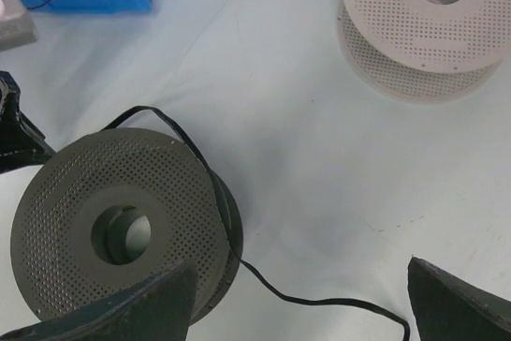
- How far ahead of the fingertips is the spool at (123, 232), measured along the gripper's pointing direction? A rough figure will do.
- 15 cm
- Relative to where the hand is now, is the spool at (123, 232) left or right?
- left
